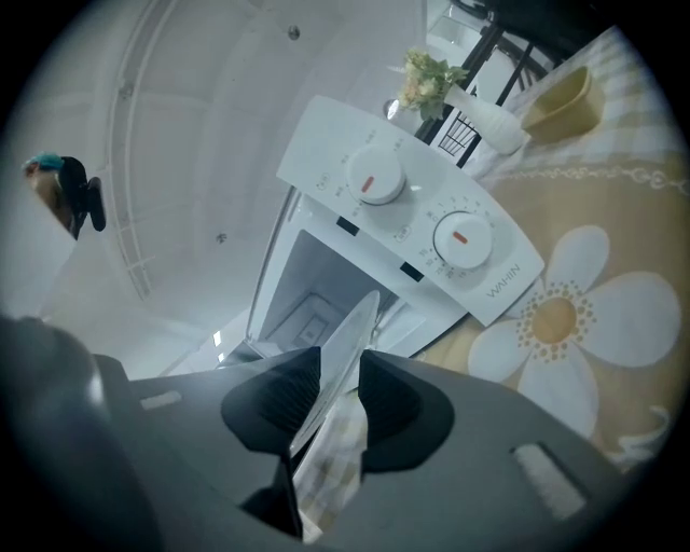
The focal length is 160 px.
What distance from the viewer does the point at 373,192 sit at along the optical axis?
0.09 m

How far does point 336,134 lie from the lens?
98 mm

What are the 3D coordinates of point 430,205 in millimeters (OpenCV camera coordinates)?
(60, -45, 99)

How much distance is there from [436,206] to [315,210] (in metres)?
0.11

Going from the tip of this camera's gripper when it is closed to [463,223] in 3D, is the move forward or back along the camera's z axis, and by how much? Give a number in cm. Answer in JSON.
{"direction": "back", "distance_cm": 2.3}

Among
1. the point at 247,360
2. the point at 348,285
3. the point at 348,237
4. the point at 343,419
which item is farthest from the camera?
the point at 348,285

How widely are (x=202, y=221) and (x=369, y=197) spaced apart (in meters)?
2.85

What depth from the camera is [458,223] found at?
0.277ft

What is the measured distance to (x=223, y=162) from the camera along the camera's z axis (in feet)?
5.47

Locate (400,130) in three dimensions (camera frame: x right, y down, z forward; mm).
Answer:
(39, -94, 86)

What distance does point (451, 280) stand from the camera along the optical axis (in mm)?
113

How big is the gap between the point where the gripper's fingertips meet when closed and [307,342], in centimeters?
32.7

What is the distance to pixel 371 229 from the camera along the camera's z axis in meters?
0.12

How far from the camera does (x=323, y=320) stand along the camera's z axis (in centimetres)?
47.8

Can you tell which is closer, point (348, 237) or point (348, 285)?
point (348, 237)

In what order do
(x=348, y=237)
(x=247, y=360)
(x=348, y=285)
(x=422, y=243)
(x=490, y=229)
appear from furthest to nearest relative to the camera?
(x=348, y=285), (x=247, y=360), (x=348, y=237), (x=422, y=243), (x=490, y=229)

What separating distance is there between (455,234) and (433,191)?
33 millimetres

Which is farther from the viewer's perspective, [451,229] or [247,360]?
[247,360]

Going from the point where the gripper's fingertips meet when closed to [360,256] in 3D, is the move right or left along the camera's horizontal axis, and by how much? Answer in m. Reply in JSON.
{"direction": "right", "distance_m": 0.026}

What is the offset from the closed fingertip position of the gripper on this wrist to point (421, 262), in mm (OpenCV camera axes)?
(66, -60, 10)

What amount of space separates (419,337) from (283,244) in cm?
19.8

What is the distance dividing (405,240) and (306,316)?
39.7 centimetres

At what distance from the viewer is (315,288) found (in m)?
0.52

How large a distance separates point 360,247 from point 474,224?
0.328 ft

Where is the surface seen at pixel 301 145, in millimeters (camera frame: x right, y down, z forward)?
(-32, -100, 108)

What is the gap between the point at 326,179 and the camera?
11.4 centimetres

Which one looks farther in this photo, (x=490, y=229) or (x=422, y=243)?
(x=422, y=243)
